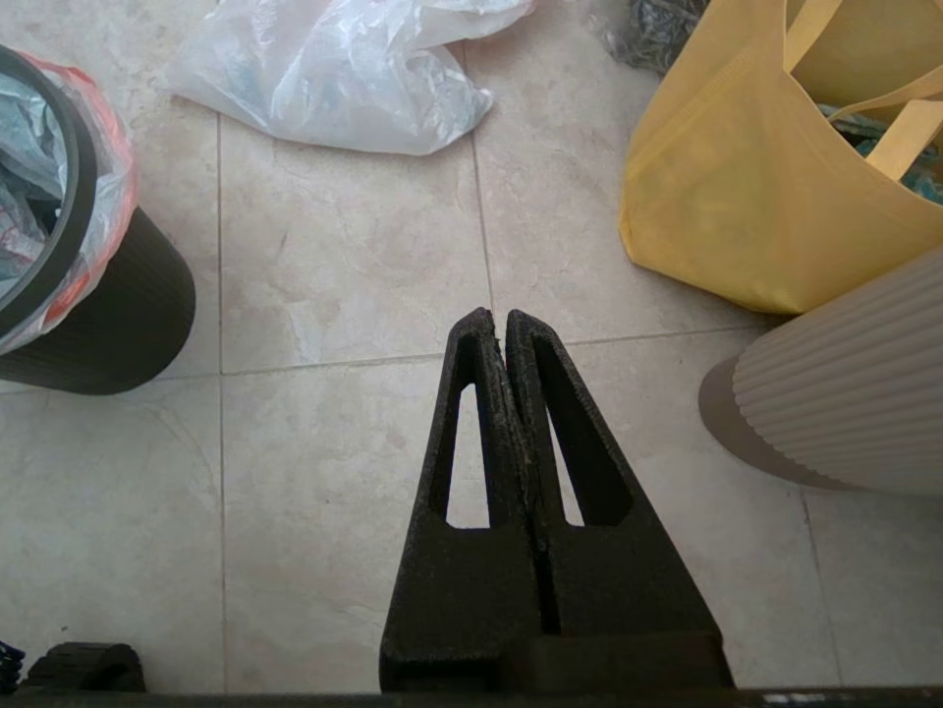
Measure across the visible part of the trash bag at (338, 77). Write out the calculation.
Actual size ≈ 33.6 cm
Opposite edges: (168, 77), (467, 77)
Size in the image = 467 - 168 = 299 px
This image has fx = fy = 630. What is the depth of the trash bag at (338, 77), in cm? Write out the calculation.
Depth = focal length × actual size / size in the image = 630 × 33.6 / 299 = 70.8 cm
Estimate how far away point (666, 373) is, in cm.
69.0
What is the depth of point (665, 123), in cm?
60.3
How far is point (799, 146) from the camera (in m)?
0.432
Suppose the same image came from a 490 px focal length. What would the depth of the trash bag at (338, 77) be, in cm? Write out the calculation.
Depth = focal length × actual size / size in the image = 490 × 33.6 / 299 = 55.1 cm
